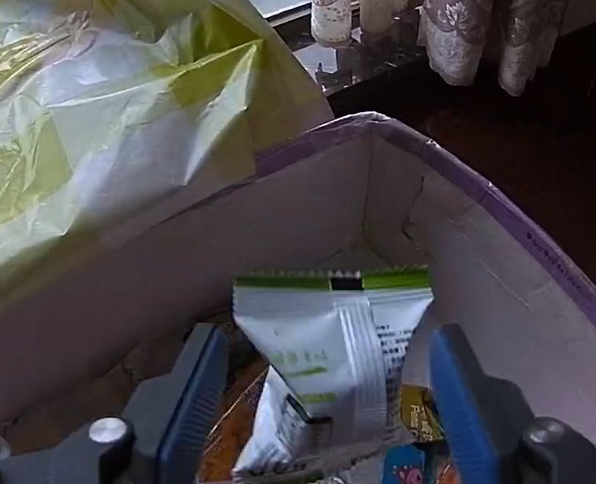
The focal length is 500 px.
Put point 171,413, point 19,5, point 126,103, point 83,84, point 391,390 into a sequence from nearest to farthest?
point 171,413, point 391,390, point 126,103, point 83,84, point 19,5

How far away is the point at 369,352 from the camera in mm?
110

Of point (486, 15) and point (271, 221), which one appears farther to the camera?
point (486, 15)

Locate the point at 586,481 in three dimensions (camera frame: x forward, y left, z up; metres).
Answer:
(0.060, -0.043, -0.037)

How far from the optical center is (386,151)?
24.8cm

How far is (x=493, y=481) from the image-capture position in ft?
0.22

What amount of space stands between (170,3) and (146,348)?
195 mm

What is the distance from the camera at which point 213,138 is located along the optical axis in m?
0.20

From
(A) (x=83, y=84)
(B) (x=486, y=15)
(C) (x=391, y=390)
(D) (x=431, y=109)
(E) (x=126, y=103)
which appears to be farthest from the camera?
(D) (x=431, y=109)

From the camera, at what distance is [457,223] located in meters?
0.24

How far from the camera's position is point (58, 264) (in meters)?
0.19

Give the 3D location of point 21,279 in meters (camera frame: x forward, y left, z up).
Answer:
(0.181, 0.113, -0.017)

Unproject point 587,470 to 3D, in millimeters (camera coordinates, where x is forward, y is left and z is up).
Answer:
(63, -44, -37)

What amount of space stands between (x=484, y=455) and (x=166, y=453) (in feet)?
0.17

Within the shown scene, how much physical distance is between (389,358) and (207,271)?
177 millimetres

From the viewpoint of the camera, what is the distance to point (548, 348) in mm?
213

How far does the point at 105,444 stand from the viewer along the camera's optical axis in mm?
75

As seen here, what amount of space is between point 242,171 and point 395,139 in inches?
3.05

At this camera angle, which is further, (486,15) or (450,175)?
(486,15)

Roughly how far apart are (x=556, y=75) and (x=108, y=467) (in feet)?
4.69

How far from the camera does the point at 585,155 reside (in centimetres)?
104.0

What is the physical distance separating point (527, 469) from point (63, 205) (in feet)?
0.62

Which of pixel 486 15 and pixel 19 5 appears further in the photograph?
pixel 486 15
